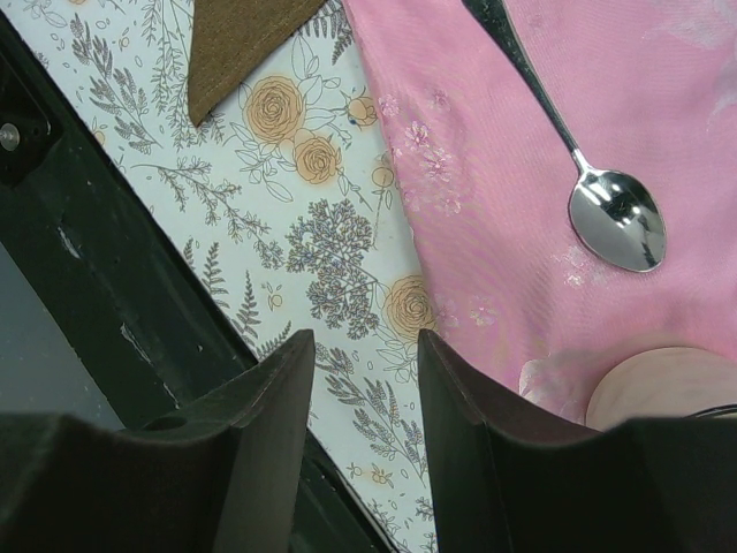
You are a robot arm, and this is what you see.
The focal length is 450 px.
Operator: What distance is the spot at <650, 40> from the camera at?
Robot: About 208 mm.
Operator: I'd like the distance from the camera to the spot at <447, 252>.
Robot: 232 mm.
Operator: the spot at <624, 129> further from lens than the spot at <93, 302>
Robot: no
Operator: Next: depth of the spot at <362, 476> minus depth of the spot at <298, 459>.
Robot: Something like 164 mm.
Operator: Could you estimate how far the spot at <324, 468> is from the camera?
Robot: Depth: 298 mm.
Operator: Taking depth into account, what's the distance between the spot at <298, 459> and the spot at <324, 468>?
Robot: That's roughly 192 mm.
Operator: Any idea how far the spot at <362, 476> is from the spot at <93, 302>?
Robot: They're about 234 mm apart.
